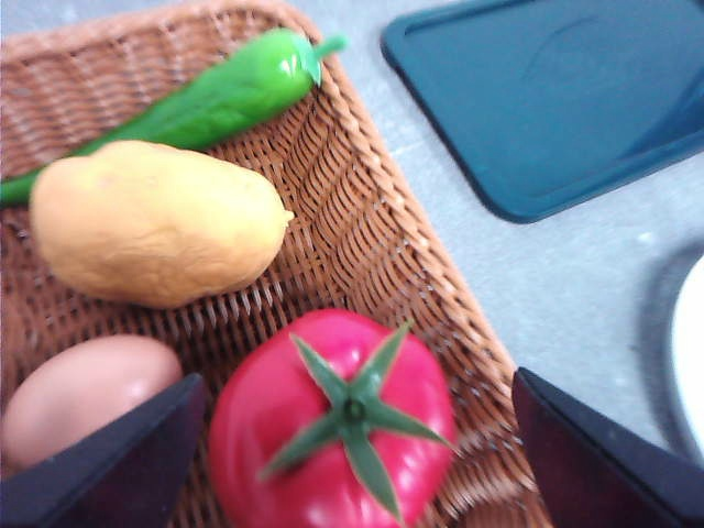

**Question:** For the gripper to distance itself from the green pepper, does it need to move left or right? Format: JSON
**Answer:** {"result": "right"}

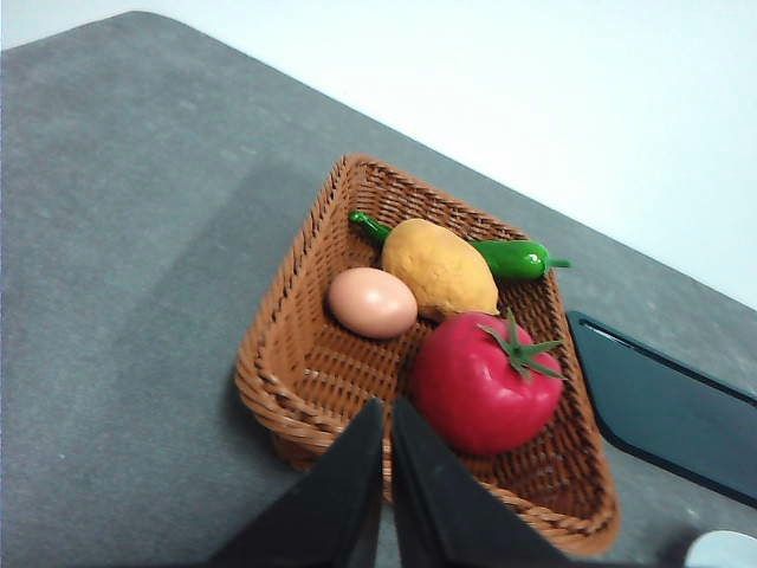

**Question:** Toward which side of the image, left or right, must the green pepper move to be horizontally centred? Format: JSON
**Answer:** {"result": "left"}

